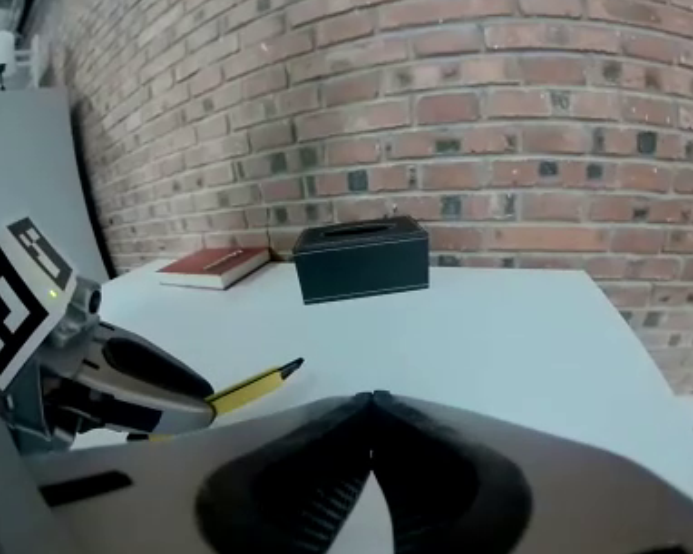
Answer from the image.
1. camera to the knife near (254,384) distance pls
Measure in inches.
8.2 inches
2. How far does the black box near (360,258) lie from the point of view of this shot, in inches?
15.6 inches
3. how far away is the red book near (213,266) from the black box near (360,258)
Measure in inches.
14.3 inches
